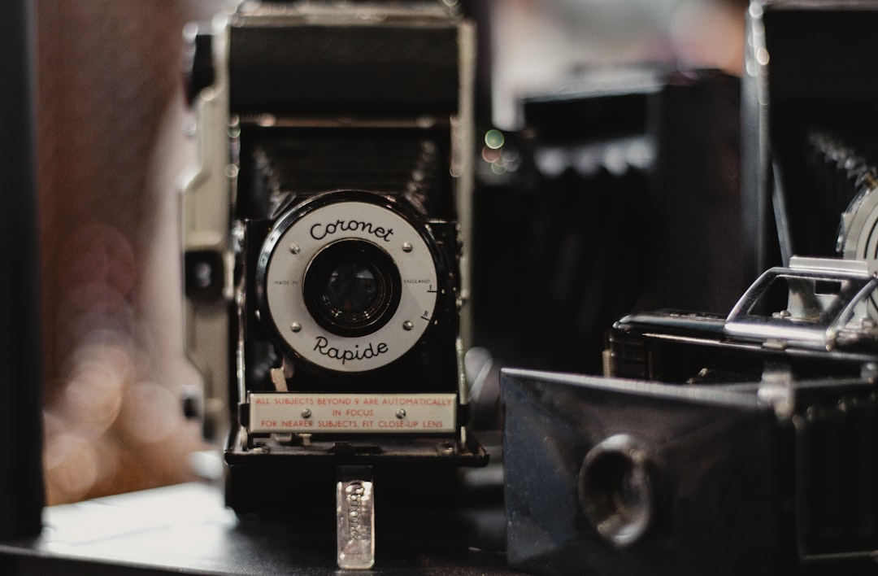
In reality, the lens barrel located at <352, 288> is 2.8 cm wide.
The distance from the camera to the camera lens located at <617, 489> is 39.9 cm.
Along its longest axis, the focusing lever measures 2.8 cm.
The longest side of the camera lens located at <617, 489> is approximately 2.8 cm.
